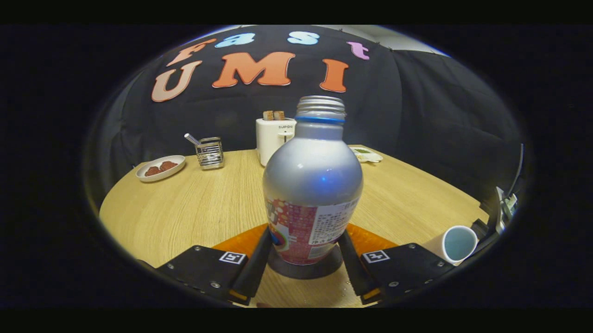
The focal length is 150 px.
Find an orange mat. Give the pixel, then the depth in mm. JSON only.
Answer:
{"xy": [236, 245], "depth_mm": 95}

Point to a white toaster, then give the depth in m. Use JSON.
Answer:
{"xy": [273, 138], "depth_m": 0.377}

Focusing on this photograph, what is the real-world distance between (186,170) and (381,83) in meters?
0.950

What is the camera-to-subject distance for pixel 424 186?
0.354m

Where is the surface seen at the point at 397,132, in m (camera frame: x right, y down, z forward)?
(0.578, -0.271, 0.742)

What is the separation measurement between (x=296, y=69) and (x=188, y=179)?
1.919 feet

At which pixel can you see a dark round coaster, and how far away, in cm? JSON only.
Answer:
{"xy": [303, 269], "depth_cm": 12.7}

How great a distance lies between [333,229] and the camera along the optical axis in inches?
3.76

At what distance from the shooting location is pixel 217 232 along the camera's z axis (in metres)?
0.180

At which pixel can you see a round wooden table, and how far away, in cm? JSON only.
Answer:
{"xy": [194, 208], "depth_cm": 22.1}

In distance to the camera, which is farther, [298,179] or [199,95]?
[199,95]

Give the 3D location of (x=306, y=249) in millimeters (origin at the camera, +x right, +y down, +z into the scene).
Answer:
(5, 69, 104)

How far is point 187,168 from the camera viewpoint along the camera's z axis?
14.88 inches

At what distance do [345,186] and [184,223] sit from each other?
0.822 feet

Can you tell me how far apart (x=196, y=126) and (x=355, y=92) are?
712 millimetres

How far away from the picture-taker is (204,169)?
0.368 metres

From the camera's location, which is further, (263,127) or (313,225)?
(263,127)

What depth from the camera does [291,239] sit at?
0.100 m

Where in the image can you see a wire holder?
(209,152)

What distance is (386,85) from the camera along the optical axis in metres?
0.580

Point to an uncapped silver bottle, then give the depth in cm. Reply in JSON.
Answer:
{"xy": [312, 185], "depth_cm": 7.8}

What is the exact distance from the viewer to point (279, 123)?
14.30 inches
